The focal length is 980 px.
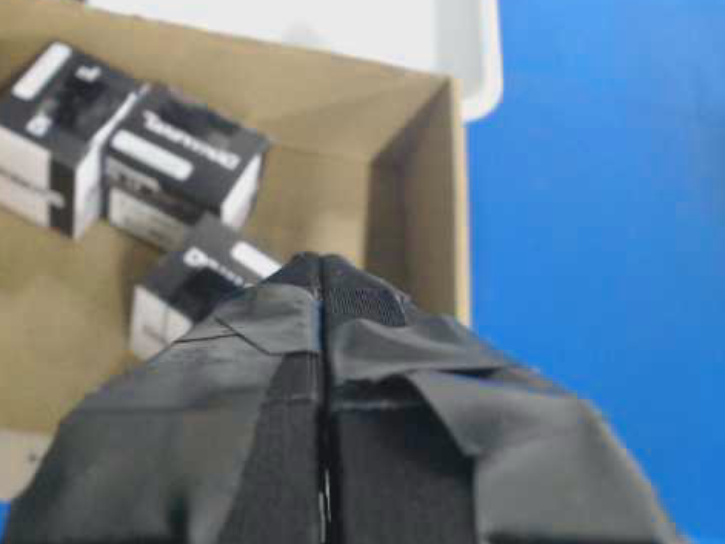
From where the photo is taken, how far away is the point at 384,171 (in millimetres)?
475

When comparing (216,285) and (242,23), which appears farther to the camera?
(242,23)

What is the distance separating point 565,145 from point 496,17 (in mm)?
92

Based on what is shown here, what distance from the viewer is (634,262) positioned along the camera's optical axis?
0.48 m

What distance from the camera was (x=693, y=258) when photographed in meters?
0.49

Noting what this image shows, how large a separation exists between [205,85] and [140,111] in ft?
0.16

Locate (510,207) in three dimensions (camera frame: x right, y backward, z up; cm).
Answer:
(7.2, -48.0, 3.2)

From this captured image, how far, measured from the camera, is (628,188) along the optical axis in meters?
0.51

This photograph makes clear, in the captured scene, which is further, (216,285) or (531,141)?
(531,141)

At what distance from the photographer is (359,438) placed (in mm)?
87

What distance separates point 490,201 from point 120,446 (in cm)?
40.8

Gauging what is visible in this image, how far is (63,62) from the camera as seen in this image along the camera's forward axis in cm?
40.4

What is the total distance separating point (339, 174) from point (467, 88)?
0.253 feet

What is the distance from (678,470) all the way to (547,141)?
18.0 cm

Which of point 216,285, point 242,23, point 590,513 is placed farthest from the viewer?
point 242,23

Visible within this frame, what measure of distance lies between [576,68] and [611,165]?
0.220ft

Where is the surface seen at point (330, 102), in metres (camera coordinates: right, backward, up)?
(-0.015, -0.443, 0.077)

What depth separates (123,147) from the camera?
0.39 m

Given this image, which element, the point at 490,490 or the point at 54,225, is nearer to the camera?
the point at 490,490

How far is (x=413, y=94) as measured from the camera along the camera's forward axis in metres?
0.44

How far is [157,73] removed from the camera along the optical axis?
431 mm

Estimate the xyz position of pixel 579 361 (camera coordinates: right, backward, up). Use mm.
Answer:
(97, -441, -40)

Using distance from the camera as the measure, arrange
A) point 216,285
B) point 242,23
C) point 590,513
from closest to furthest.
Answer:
point 590,513, point 216,285, point 242,23
